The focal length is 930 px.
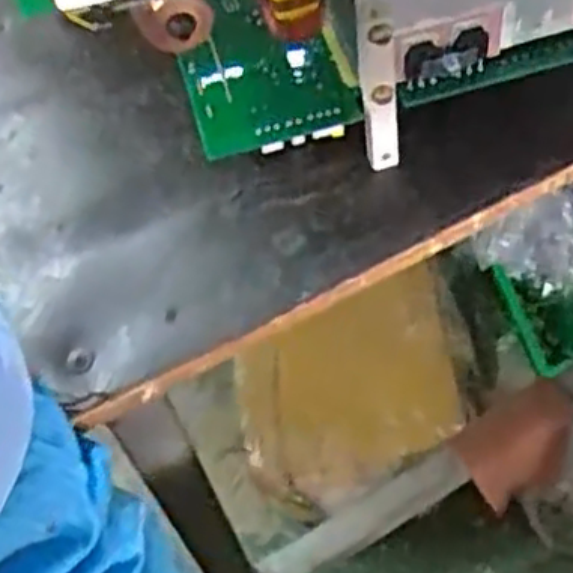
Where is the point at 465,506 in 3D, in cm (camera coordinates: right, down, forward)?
(20.8, 24.9, 111.4)

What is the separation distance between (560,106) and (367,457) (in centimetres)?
59.0

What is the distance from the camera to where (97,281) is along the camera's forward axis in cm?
41.9

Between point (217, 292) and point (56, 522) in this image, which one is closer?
point (56, 522)

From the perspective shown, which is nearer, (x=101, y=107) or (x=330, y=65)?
(x=330, y=65)

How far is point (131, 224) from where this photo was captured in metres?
0.433

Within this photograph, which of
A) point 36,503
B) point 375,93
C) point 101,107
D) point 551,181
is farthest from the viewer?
point 101,107

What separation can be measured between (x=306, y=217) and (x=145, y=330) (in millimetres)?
86

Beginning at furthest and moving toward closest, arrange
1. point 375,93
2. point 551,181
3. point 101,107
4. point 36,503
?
point 101,107
point 551,181
point 375,93
point 36,503

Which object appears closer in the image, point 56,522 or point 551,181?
point 56,522

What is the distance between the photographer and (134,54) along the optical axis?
1.571 feet

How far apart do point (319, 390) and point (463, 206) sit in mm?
661

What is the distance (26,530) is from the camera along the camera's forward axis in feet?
1.135

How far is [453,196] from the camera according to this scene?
1.399 ft

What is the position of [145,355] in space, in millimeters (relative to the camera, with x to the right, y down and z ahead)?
(-58, 27, 399)

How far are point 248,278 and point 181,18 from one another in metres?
0.118

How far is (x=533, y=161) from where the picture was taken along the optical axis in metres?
0.437

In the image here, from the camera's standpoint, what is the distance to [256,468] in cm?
99.9

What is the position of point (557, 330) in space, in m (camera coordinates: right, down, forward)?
(0.338, 0.053, 1.159)

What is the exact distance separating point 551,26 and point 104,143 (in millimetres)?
223

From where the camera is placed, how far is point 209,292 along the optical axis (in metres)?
0.408

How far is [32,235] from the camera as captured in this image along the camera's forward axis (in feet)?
1.429

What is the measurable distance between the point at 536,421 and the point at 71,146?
1.763 feet
